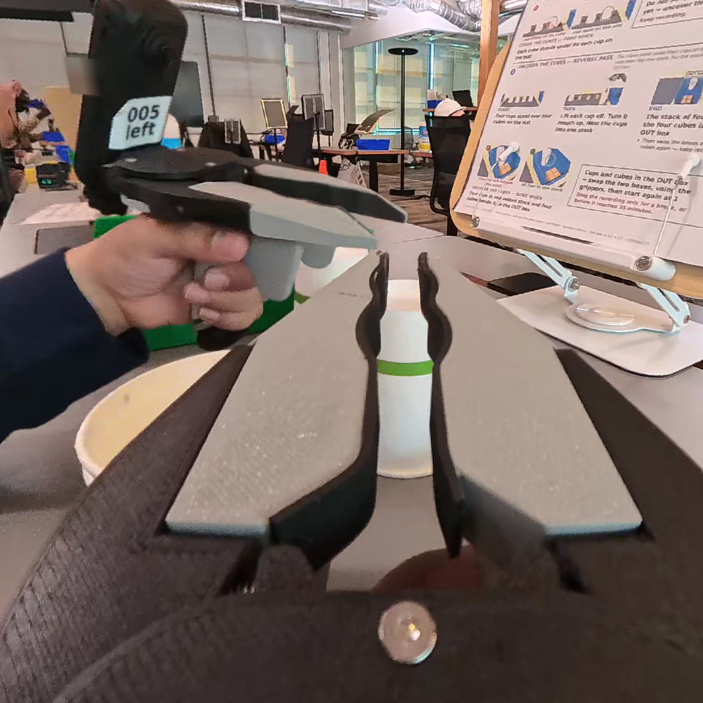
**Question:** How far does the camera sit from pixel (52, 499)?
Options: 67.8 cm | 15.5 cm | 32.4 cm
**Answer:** 32.4 cm

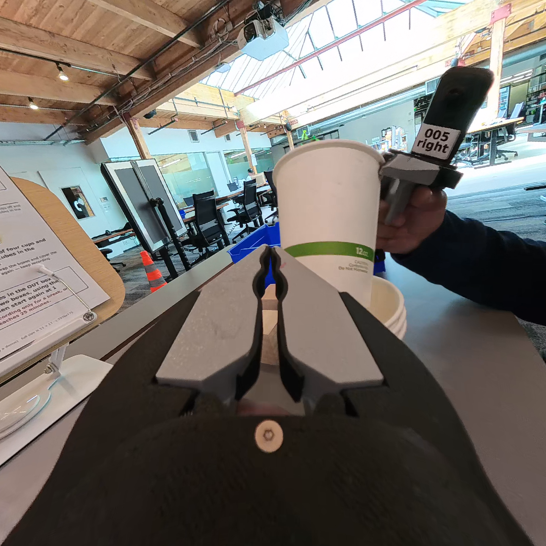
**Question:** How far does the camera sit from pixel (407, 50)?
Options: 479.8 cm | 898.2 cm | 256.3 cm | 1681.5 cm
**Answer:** 479.8 cm

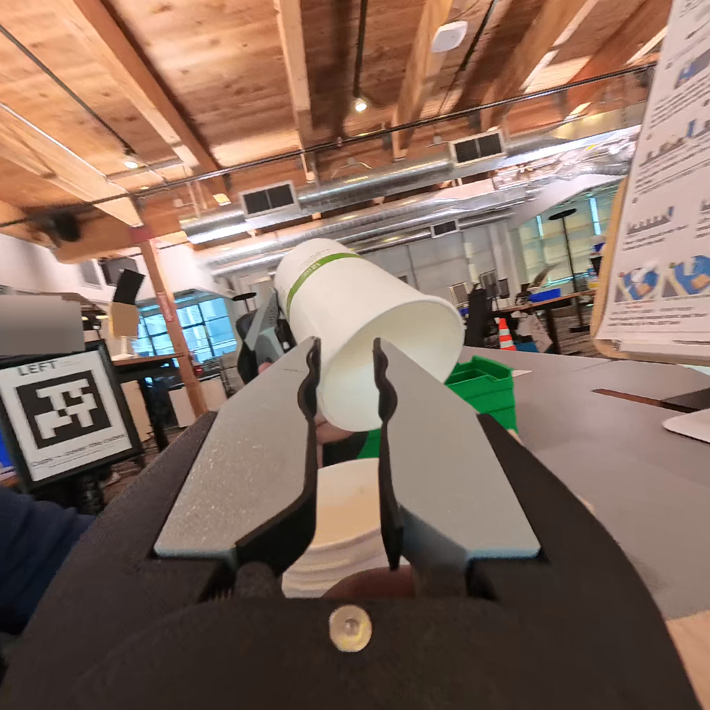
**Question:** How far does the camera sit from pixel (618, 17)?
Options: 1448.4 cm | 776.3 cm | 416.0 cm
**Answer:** 416.0 cm

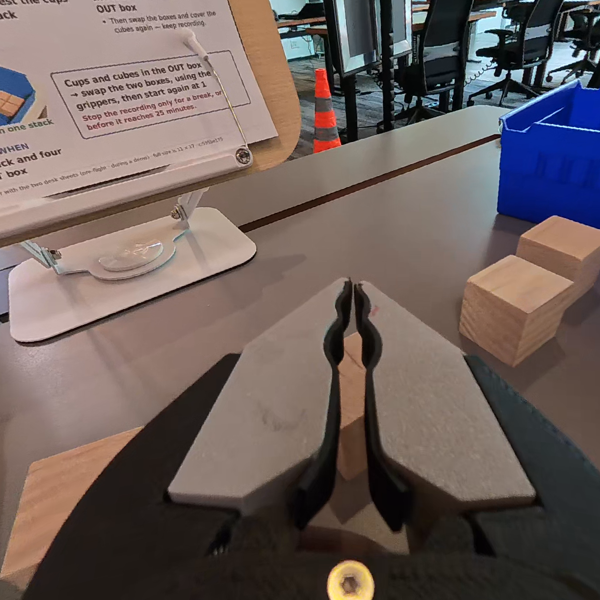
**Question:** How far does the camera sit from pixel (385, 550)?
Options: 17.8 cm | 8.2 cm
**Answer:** 17.8 cm

